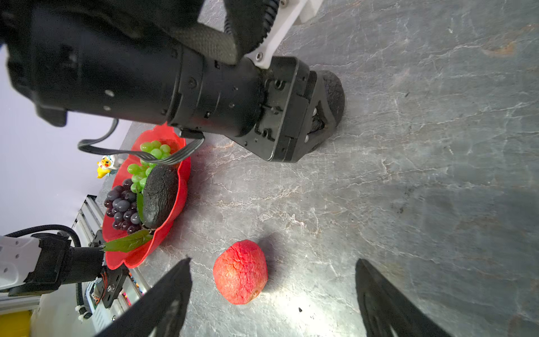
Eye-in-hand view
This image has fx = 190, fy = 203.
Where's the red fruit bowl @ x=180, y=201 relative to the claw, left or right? left
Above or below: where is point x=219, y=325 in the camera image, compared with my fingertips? below
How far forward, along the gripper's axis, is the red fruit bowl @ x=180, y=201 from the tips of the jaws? 17.0 cm
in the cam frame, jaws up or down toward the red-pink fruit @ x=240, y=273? down
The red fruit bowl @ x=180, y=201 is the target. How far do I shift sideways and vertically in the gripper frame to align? left 13.6 cm, then down 9.1 cm
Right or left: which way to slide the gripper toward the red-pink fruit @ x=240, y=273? left
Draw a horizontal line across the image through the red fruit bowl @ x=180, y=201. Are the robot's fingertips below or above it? below
